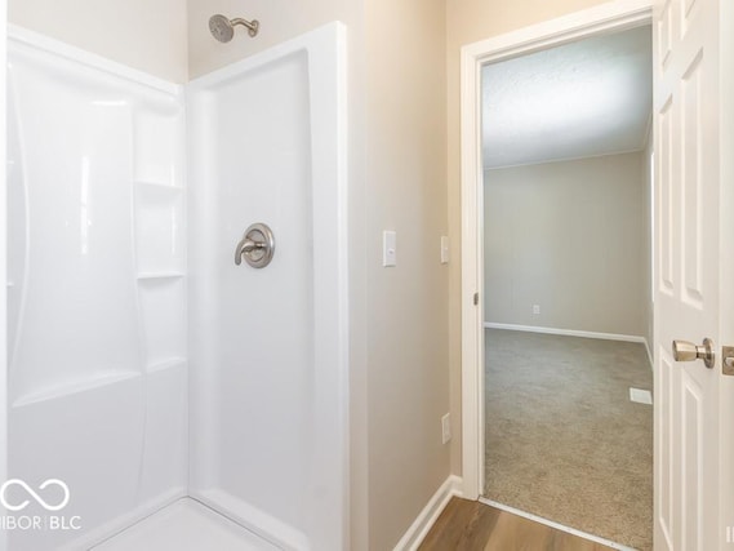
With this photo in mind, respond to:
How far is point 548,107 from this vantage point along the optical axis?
3.23 meters

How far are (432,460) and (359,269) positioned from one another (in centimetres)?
99

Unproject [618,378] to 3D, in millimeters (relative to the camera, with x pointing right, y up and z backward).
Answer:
(2342, -959, -3319)

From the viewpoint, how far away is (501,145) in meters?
4.36

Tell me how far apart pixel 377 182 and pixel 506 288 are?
16.4ft

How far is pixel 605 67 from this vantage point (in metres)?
2.55

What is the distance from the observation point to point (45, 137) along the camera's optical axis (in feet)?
4.36

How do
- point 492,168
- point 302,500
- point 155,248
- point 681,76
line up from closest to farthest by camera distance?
point 681,76
point 302,500
point 155,248
point 492,168

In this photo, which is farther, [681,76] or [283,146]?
[283,146]

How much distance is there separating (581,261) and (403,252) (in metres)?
4.66

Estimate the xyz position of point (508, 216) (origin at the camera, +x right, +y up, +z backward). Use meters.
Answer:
(2.19, 0.92, -5.54)

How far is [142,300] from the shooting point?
1.60 meters

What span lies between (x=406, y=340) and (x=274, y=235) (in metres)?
0.66

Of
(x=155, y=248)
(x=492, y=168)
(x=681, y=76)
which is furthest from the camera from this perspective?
(x=492, y=168)

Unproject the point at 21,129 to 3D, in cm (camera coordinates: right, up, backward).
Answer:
(-117, 50, -126)

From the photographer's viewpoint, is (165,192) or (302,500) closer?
(302,500)

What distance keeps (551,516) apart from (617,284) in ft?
13.8

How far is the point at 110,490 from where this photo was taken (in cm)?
146

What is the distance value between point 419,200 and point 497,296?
4747 mm

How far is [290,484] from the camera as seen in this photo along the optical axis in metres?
1.41

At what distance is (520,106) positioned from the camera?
10.5ft

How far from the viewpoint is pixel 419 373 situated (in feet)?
4.91

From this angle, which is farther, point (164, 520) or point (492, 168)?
point (492, 168)
